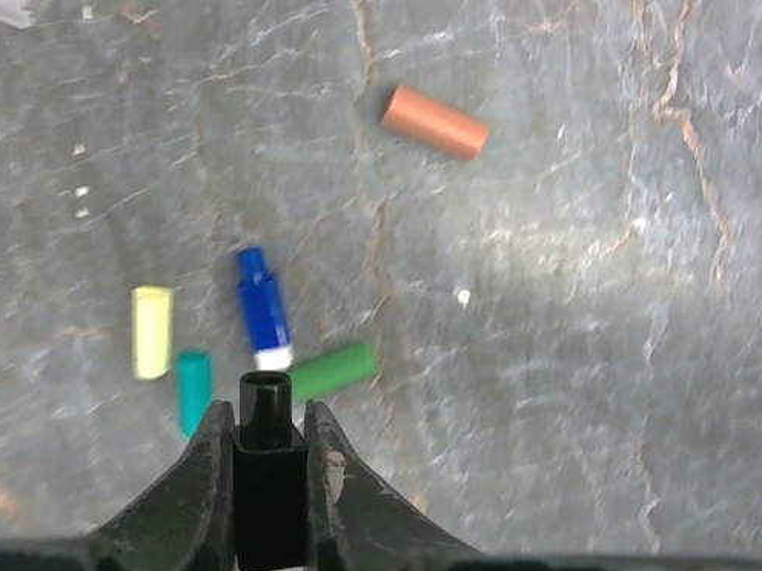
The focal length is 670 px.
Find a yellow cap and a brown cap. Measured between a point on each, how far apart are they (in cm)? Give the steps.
Yellow cap: pixel (152, 300), depth ≈ 22.7 cm
Brown cap: pixel (420, 117), depth ≈ 19.4 cm
Offset in the image plane ≈ 9.9 cm
Depth offset = 22.7 - 19.4 = 3.3 cm
Total distance = √(offset in the image plane² + depth offset²) = √(9.9² + 3.3²) = 10.4 cm
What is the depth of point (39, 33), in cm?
20.6
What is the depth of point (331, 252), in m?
0.221
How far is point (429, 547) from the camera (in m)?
0.075
